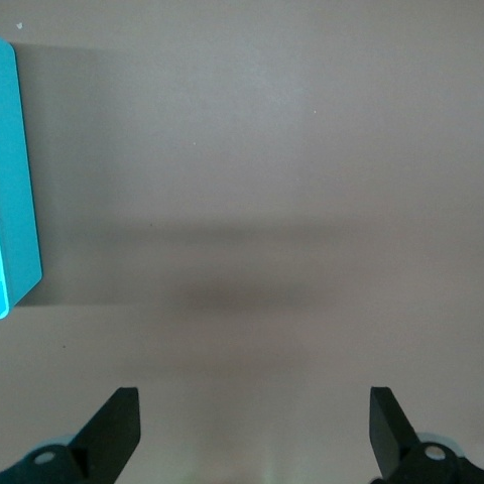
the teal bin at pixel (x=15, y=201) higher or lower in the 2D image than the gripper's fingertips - higher
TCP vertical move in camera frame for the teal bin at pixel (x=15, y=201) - up
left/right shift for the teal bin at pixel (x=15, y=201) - 12.0 inches left
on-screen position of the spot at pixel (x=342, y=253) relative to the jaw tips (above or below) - above
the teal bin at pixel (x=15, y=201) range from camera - 18.2 inches
